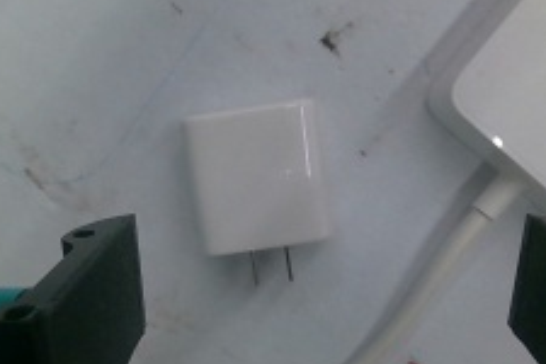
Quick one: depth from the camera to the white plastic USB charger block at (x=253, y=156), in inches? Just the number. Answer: 7.1
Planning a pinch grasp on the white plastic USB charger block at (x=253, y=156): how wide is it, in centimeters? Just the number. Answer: 4.3
